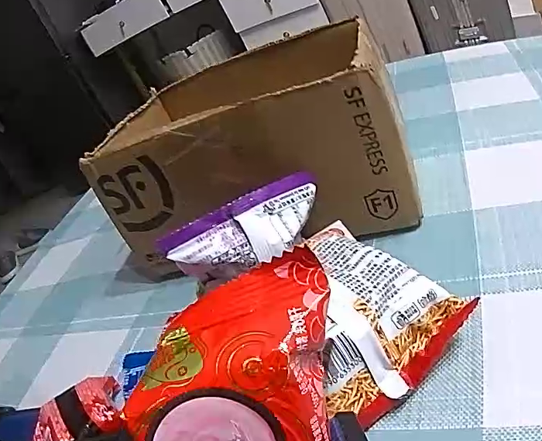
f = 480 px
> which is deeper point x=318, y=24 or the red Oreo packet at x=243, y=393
Point x=318, y=24
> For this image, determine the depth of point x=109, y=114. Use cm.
235.6 cm
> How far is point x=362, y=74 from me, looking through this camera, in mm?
250 mm
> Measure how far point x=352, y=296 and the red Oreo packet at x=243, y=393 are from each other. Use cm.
11.4 cm
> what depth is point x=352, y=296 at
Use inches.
8.0 in
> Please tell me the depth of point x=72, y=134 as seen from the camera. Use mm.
2469 mm
